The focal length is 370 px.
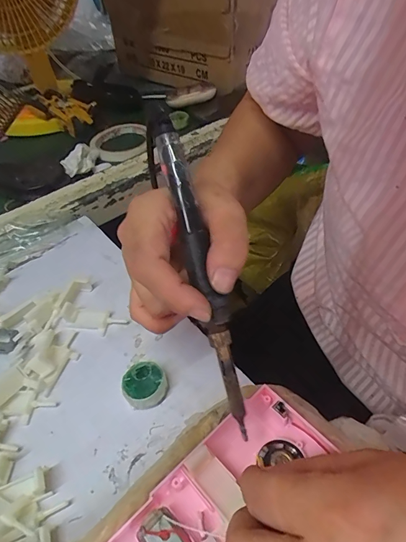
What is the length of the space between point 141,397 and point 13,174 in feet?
1.210

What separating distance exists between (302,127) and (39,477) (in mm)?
344

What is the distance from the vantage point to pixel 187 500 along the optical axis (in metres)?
0.213

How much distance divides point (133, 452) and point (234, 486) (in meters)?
0.085

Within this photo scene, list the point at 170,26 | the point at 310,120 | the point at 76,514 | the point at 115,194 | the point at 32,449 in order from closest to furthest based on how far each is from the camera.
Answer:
the point at 76,514, the point at 32,449, the point at 310,120, the point at 115,194, the point at 170,26

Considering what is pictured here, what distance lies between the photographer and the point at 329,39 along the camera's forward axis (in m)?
0.229

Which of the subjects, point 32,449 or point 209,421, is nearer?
point 209,421

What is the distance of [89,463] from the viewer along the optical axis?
25.6 centimetres

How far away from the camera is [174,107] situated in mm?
622

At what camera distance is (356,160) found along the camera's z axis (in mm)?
233

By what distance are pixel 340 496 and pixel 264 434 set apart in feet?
0.317

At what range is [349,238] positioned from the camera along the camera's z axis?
263 mm

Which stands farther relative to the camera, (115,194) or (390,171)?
(115,194)

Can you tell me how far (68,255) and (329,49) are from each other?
0.314 m

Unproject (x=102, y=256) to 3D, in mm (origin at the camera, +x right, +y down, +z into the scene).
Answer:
(-109, -16, 396)

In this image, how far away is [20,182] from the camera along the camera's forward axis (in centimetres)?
47.4

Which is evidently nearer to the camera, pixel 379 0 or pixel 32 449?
pixel 379 0

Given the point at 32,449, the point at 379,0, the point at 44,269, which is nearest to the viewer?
the point at 379,0

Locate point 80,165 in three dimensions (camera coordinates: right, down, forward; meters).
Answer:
(-0.164, -0.142, 0.489)

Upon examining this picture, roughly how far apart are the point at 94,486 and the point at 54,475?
0.097 feet

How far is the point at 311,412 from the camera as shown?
0.776 ft

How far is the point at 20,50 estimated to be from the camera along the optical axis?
0.552 metres

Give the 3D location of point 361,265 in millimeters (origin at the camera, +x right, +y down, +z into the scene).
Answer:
(108, -4, 249)
